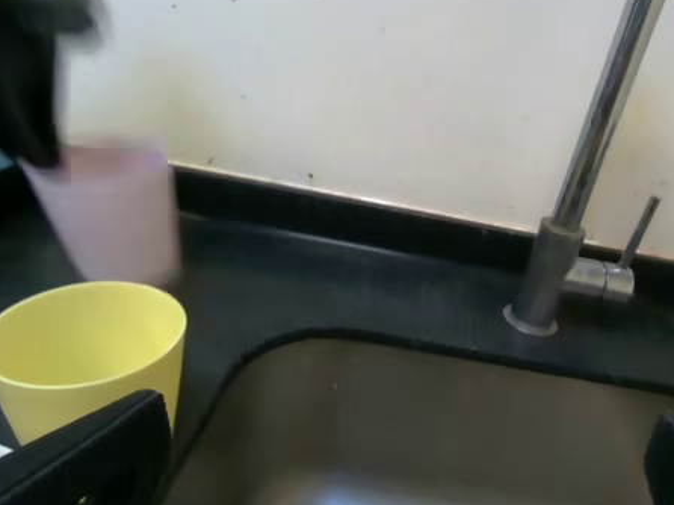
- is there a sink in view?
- Yes, there's a sink set into the black counter.
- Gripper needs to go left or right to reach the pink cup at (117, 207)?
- Left
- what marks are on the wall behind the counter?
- small dark specks
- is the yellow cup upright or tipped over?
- The yellow cup is upright.
